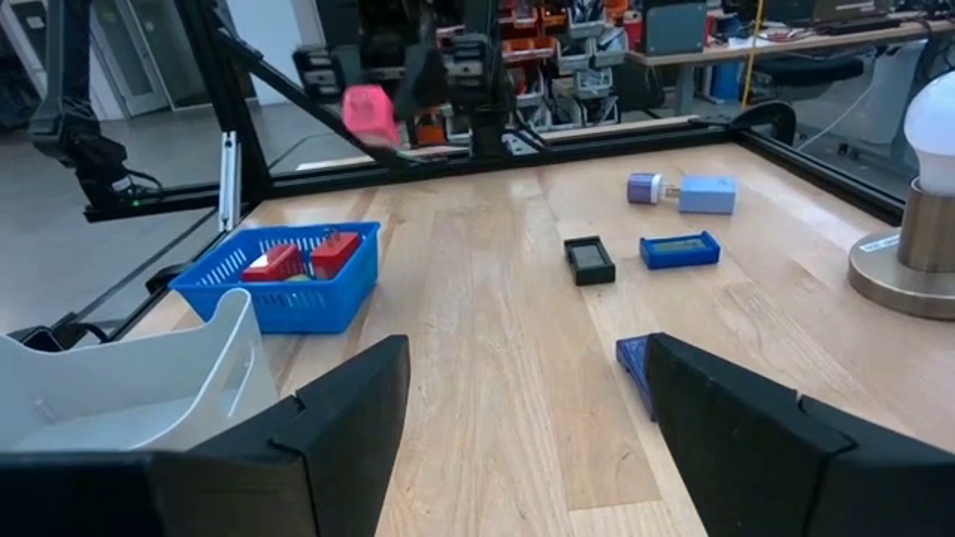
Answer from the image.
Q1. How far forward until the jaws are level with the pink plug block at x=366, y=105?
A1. ~307mm

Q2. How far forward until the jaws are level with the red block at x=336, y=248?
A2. ~293mm

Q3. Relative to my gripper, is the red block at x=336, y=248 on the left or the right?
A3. Left

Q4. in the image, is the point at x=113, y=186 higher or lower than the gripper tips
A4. Higher

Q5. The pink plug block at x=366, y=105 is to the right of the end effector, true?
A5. Nope

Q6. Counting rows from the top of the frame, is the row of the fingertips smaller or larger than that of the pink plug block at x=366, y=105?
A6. Larger

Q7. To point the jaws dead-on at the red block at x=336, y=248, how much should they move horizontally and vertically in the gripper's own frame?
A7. Left by 134mm / down by 71mm

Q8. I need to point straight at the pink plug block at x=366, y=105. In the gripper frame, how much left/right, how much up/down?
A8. Left by 102mm / up by 43mm

